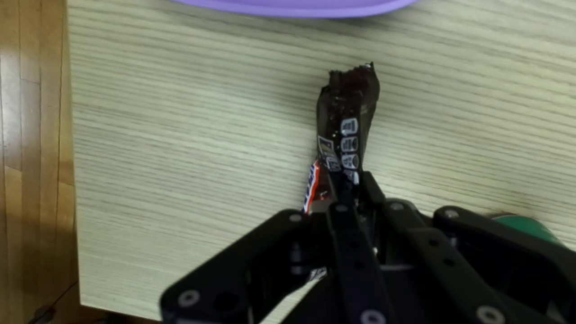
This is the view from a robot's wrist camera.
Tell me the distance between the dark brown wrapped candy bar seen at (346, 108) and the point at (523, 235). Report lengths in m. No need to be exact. 0.08 meters.
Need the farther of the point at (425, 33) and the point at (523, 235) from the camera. The point at (425, 33).
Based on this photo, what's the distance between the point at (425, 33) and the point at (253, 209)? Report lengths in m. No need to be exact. 0.15 meters.
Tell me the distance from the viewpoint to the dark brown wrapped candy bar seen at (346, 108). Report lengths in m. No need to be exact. 0.14 meters.
